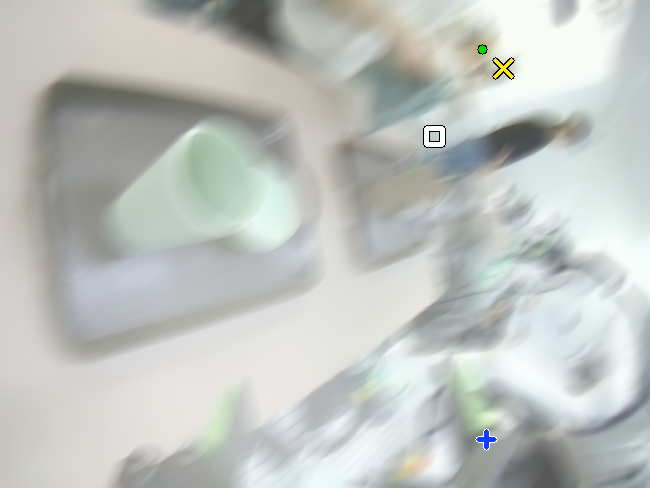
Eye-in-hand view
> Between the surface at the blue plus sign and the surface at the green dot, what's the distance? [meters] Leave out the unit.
4.59
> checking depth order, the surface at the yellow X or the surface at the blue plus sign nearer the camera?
surface at the blue plus sign
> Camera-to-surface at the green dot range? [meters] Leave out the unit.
3.59
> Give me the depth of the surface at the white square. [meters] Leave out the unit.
3.73
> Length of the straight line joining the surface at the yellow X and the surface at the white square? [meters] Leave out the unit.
1.20
